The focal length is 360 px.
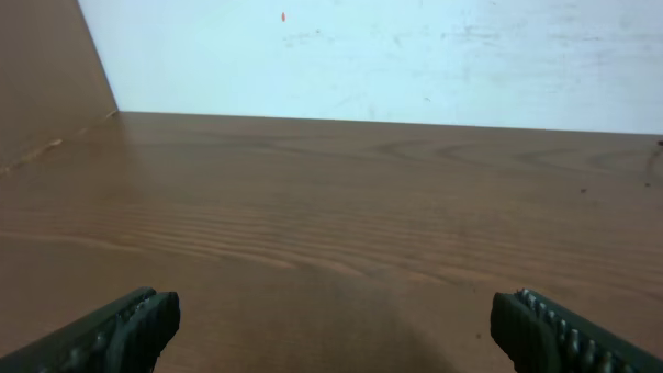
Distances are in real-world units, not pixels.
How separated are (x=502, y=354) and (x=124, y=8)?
694 millimetres

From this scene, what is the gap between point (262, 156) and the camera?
519mm

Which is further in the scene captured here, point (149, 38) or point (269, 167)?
point (149, 38)

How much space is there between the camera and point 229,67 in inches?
23.69

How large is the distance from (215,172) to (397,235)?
0.861 feet

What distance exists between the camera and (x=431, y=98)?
0.577m

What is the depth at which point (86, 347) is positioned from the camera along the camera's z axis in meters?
0.067

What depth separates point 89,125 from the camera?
622mm

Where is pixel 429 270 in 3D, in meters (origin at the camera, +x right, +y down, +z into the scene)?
(0.089, 0.076, 0.322)

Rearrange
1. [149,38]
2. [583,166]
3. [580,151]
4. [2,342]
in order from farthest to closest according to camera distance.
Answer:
[149,38] → [580,151] → [583,166] → [2,342]

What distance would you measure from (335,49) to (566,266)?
429 mm

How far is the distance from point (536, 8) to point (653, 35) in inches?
6.54

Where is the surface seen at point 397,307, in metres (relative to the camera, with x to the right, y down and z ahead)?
(0.054, 0.099, 0.289)

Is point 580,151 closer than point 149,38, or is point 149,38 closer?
point 580,151

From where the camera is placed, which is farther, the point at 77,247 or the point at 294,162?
the point at 294,162

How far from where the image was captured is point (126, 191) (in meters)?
0.450

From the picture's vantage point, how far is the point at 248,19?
556 mm

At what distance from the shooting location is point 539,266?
1.051ft

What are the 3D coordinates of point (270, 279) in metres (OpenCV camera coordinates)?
(-0.054, 0.083, 0.319)

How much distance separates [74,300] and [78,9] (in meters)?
0.510

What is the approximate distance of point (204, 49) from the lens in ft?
1.944

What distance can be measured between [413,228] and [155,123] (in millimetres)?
506

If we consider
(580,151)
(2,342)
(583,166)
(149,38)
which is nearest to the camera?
(2,342)
